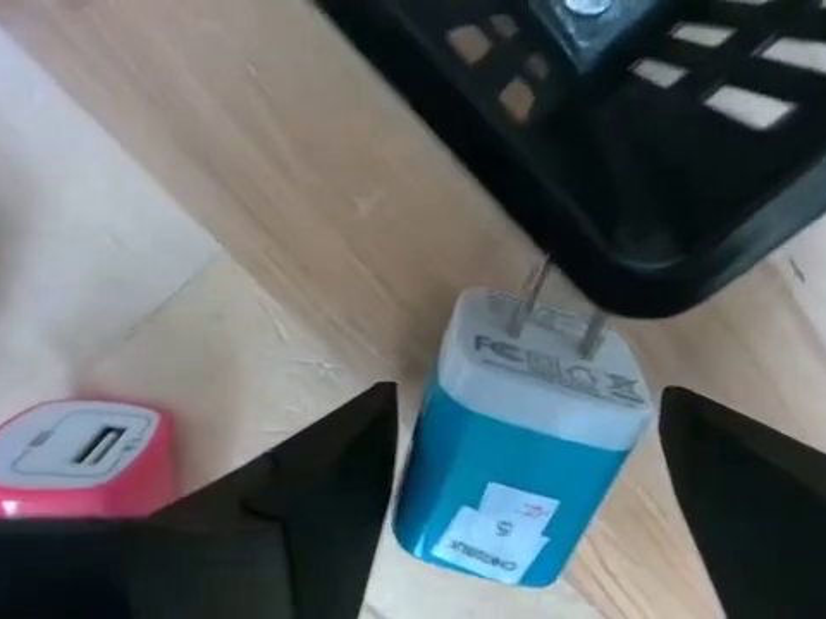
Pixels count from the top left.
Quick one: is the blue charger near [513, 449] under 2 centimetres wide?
No.
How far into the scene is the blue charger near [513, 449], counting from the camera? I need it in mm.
79 millimetres.
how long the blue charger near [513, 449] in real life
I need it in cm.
4.6 centimetres.
